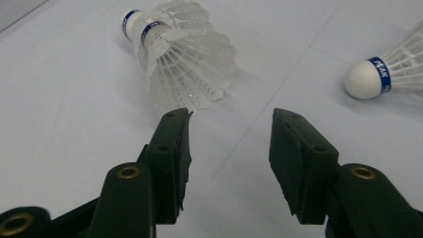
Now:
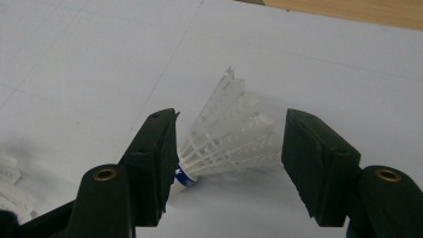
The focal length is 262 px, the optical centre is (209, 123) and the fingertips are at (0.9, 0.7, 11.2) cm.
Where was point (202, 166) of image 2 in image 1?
[406, 75]
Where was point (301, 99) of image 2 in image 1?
out of view
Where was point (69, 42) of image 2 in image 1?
out of view
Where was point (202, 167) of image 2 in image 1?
[405, 76]
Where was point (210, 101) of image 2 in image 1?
out of view
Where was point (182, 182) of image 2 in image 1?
[383, 86]
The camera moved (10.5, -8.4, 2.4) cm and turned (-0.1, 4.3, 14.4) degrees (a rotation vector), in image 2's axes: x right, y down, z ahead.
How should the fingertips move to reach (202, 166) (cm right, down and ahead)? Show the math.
Same point in image 1: (406, 75)
Lens distortion: small
Without the rotation = (406, 75) rotated by (0.1, -4.3, -14.4) degrees = (360, 34)
Disparity in x = 360 - 202 = 158 px
Pixels from centre = 360 - 209 = 151 px
Depth = (focal length * move right - pixels from centre * move ahead) / disparity = (262 * 10.5 - 151 * 2.4) / 158 = (2751 - 362.4) / 158 = 2388.6 / 158 = 15.1 cm
Right of the camera = (x - centre x) * depth / focal length = (202 - 209) * 15.1 / 262 = -0.4 cm
Down from the camera = (y - centre y) * depth / focal length = (166 - 123) * 15.1 / 262 = 2.5 cm
Offset = (right, down, depth) - fingertips = (-0.4, 2.5, 15.1) - (0.9, 0.7, 11.2) = (-1.3, 1.8, 3.9) cm
Between the fingers? no
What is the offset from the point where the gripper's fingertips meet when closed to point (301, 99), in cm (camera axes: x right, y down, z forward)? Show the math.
Same point in image 1: out of view, so can't triangulate
Depth ~ 18.9 cm
Right of the camera = (x - centre x) * depth / focal length = (301 - 209) * 18.9 / 262 = 6.6 cm
Down from the camera = (y - centre y) * depth / focal length = (99 - 123) * 18.9 / 262 = -1.7 cm
Offset = (right, down, depth) - fingertips = (6.6, -1.7, 18.9) - (0.9, 0.7, 11.2) = (5.7, -2.4, 7.7) cm
Between the fingers? no
